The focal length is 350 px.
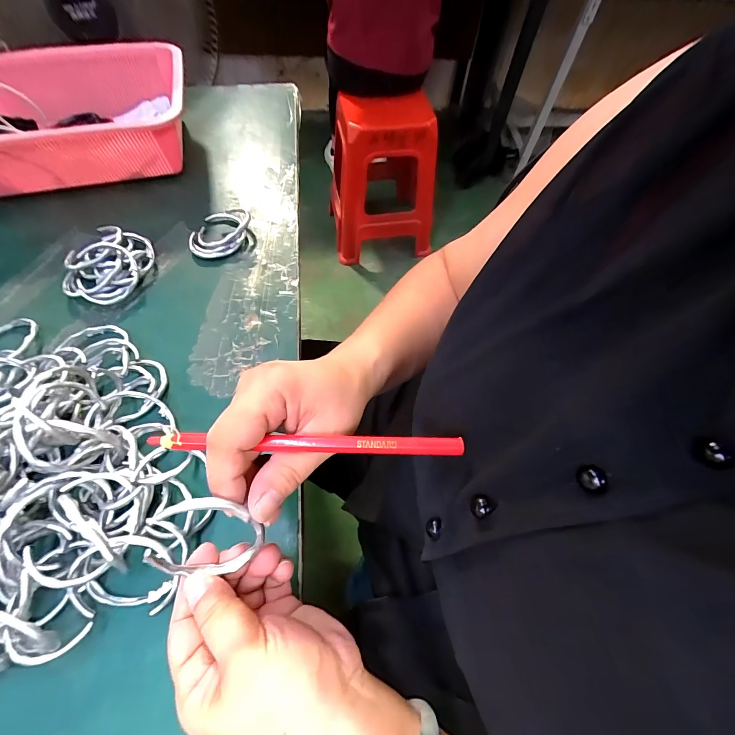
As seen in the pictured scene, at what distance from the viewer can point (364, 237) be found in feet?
4.389

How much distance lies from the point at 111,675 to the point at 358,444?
0.231 meters

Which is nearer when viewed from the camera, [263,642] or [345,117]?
[263,642]

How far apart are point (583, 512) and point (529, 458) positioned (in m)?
0.029

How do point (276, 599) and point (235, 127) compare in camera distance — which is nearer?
point (276, 599)

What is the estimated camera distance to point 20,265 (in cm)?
40.1

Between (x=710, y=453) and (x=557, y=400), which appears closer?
(x=710, y=453)

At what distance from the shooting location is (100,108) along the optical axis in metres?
0.514

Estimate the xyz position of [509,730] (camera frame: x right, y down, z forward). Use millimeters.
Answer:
(61, 155, 149)

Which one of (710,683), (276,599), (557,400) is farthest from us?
(276,599)

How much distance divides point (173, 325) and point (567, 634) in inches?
15.17

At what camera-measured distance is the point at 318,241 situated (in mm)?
1593

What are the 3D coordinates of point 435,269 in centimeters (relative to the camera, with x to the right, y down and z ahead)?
(6.7, -9.6, 34.1)

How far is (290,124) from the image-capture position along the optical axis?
0.548 meters

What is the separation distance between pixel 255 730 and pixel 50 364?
326 millimetres

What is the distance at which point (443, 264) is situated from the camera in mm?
342

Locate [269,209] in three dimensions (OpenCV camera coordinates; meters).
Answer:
(-0.125, -0.201, 0.441)

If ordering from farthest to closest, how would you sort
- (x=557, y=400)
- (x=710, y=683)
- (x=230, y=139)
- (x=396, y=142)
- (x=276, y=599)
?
1. (x=396, y=142)
2. (x=230, y=139)
3. (x=276, y=599)
4. (x=557, y=400)
5. (x=710, y=683)

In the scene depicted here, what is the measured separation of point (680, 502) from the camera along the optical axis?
0.414 feet

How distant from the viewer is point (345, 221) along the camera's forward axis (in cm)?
129.1

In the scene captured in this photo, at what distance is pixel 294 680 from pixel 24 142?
1.851 ft

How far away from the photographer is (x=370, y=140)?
104.2 centimetres

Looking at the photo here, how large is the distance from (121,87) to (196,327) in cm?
43.1
